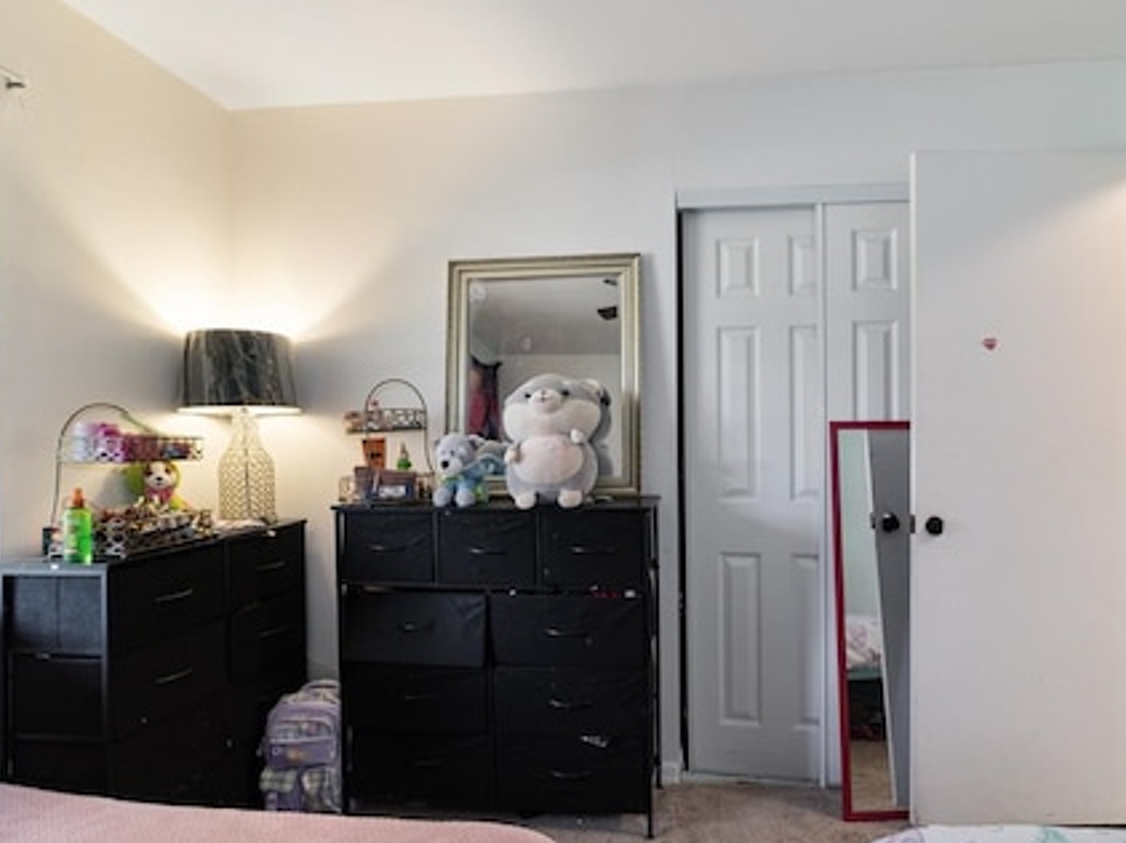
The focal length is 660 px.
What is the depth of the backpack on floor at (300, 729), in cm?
211.1
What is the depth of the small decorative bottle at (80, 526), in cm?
167.9
